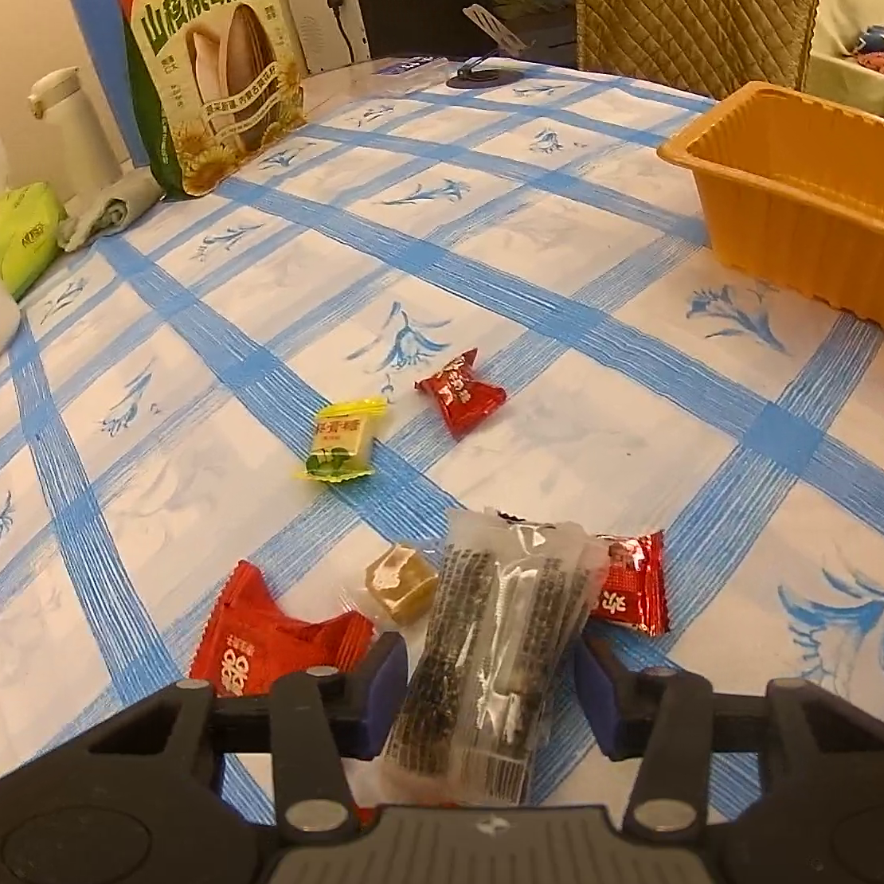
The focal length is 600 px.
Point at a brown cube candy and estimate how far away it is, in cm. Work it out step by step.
Location: (400, 583)
Opposite edges: (379, 604), (431, 562)
Apparent size = sqrt((431 - 379)**2 + (604 - 562)**2) = 67 px
Physical size ~ 2.1 cm
Depth = focal length * physical size / apparent size = 600 * 2.1 / 67 = 18.8 cm
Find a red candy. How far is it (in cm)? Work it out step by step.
Location: (461, 393)
Opposite edges: (444, 367), (483, 421)
Apparent size = sqrt((483 - 444)**2 + (421 - 367)**2) = 67 px
Physical size ~ 2.7 cm
Depth = focal length * physical size / apparent size = 600 * 2.7 / 67 = 24.2 cm
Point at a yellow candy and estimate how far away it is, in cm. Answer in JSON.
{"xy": [340, 443], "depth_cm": 22.4}
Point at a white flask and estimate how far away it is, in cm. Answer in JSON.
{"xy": [73, 117], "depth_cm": 44.2}
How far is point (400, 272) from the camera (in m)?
0.309
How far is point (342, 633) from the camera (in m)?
0.170
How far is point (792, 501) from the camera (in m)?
0.197
